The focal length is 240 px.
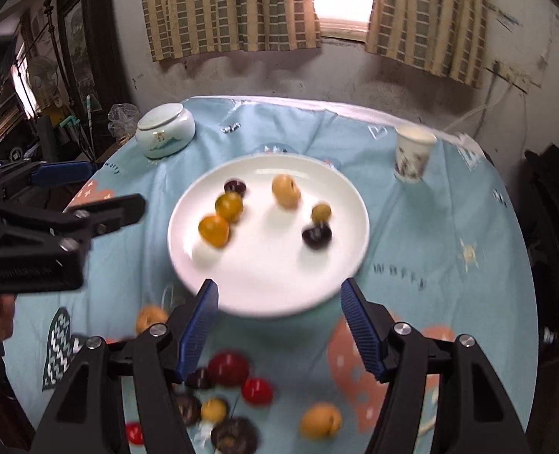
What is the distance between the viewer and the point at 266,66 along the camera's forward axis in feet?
2.958

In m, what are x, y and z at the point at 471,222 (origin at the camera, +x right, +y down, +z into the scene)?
(0.305, -0.005, 0.282)

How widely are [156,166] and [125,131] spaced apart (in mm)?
857

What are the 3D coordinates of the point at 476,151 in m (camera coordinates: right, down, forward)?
(0.467, -0.176, 0.391)

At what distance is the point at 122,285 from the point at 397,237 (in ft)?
1.256

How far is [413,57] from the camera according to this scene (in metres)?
0.541

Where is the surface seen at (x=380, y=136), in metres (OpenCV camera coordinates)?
(0.211, -0.189, 0.434)

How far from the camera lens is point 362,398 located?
0.178 m

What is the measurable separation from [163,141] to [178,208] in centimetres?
19.8

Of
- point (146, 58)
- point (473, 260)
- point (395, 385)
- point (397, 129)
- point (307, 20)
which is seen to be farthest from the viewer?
point (146, 58)

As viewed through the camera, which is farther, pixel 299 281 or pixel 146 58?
pixel 146 58

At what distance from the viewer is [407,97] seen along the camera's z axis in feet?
2.582

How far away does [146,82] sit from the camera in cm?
111.3

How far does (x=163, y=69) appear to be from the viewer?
1.024m

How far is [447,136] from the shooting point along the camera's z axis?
0.434 m

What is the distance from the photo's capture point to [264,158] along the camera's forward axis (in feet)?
1.202

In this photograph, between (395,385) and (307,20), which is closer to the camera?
(395,385)

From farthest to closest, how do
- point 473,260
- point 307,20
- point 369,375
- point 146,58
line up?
1. point 146,58
2. point 307,20
3. point 473,260
4. point 369,375

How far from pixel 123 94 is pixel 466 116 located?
6.374 feet

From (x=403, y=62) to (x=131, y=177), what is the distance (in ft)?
2.941

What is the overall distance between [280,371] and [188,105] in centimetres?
69.7

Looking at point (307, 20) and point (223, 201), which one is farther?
point (307, 20)

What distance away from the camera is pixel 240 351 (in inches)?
8.59
